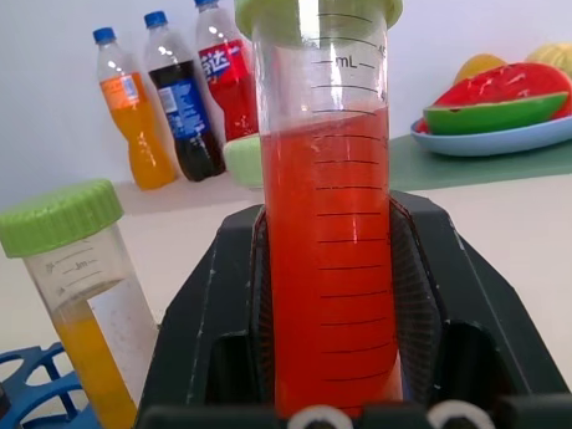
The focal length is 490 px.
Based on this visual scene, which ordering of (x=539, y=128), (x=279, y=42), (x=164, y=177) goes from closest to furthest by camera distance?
(x=279, y=42) < (x=539, y=128) < (x=164, y=177)

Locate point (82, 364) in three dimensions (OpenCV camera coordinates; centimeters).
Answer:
(-6.4, 4.7, 15.4)

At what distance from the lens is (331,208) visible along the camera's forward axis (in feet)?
0.295

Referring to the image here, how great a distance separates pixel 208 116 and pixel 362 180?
0.673 metres

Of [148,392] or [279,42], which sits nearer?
[148,392]

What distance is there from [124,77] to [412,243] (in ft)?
2.391

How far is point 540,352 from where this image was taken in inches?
2.57

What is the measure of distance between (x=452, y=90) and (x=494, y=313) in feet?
1.614

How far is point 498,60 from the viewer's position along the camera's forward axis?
1.755 ft

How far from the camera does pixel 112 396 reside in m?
0.156

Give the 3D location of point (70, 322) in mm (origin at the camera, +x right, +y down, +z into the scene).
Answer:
(-66, 33, 150)

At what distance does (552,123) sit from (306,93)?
0.381m

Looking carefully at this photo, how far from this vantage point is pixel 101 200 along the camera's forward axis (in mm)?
144

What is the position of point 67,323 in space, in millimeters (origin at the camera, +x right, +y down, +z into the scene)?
(-66, 33, 150)

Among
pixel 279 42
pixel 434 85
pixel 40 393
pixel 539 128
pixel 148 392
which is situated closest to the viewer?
pixel 148 392

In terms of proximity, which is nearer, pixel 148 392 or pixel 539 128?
pixel 148 392

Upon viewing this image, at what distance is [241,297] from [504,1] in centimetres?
58.6

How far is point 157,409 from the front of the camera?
6.1 cm

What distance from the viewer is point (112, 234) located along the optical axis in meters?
0.148

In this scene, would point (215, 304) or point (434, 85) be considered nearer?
point (215, 304)

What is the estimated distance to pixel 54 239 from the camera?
0.142 metres

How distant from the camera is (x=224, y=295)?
73 mm
